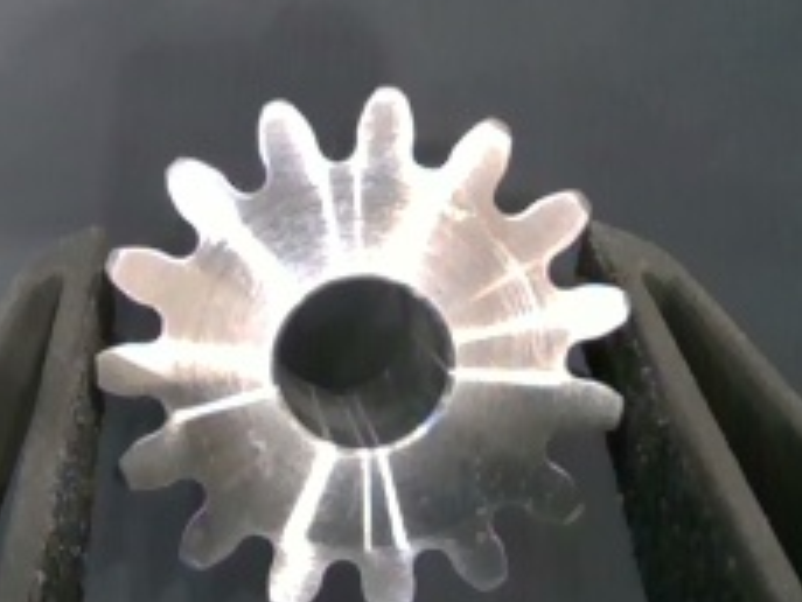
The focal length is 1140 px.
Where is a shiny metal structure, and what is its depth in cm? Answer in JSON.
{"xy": [436, 421], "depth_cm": 10.1}
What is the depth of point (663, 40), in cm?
15.7
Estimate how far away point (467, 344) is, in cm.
10.0
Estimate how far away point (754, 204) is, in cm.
16.1
